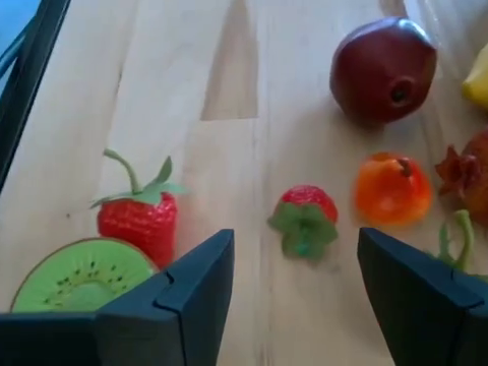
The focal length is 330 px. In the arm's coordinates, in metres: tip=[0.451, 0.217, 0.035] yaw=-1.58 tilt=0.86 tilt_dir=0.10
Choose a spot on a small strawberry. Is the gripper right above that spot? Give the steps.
Small strawberry: at (302, 216)
Where the gripper would land: (305, 264)
Error right in the image ≈ 0.001 m
Error up in the image ≈ 0.015 m
Image right, in the arm's axes = (cos(yaw), sin(yaw)) = (cos(-1.58), sin(-1.58)) = (-0.009, -1.000)
Image up, in the arm's axes = (-sin(yaw), cos(yaw)) = (1.000, -0.009)
Move = error right · image right + error up · image up = 0.001 · (-0.009, -1.000) + 0.015 · (1.000, -0.009) = (0.015, -0.001) m
New position = tip + move = (0.451, 0.217) + (0.015, -0.001) = (0.466, 0.216) m
Distance to move = √(0.015² + (-0.001)²) = 0.015 m
Lined up (within 0.02 m)? 0.015 < 0.02, so yes
